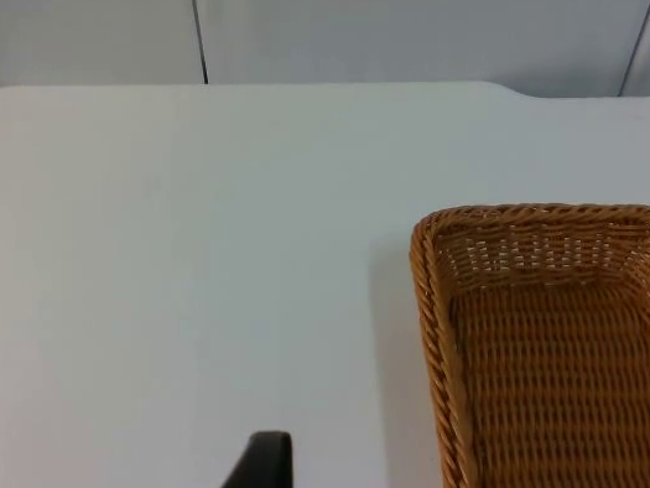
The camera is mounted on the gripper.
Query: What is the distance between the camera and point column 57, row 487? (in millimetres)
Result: 445 millimetres
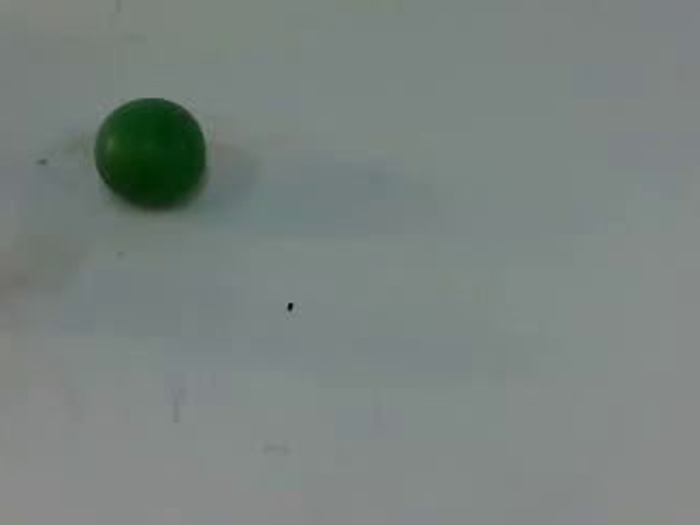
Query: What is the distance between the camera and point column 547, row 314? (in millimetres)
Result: 499 millimetres
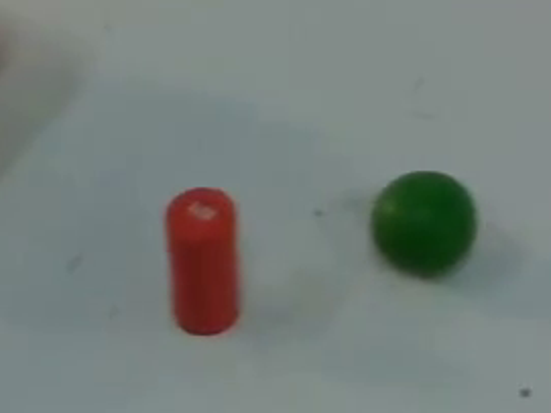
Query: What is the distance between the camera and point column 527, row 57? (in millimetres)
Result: 659 millimetres
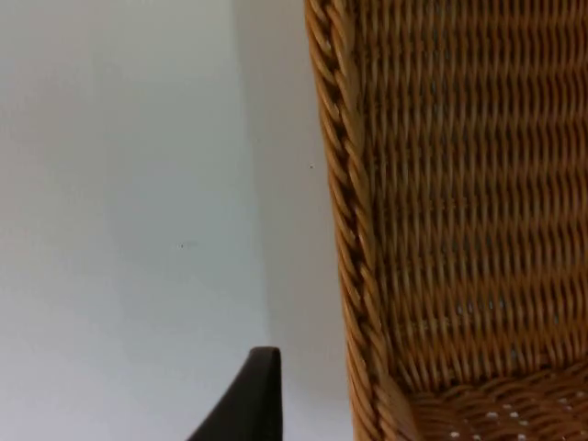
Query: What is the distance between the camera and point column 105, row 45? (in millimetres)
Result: 266 millimetres
